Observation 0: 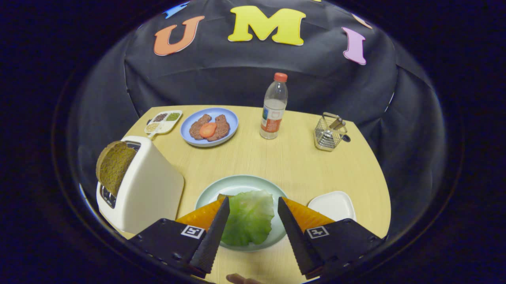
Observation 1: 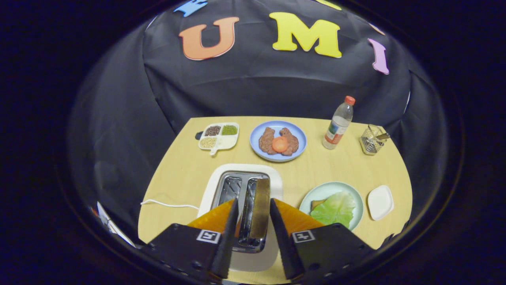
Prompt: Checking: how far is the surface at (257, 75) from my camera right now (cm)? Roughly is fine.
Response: 53 cm

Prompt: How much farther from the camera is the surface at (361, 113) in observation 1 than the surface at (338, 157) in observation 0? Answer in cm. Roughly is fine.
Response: 23 cm

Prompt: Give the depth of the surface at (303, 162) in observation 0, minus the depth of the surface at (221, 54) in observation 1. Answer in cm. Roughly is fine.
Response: -7 cm

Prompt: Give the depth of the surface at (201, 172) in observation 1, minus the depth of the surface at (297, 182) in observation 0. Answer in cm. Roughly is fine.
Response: 8 cm

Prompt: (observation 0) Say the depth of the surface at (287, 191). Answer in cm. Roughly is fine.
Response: 29 cm

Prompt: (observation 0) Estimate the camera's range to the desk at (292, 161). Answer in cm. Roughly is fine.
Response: 36 cm

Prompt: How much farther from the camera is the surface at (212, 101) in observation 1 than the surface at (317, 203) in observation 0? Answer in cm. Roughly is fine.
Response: 37 cm

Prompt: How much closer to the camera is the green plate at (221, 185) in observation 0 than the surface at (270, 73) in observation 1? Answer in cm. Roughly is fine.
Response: 25 cm

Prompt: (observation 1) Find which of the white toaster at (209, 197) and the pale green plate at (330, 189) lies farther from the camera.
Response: The pale green plate

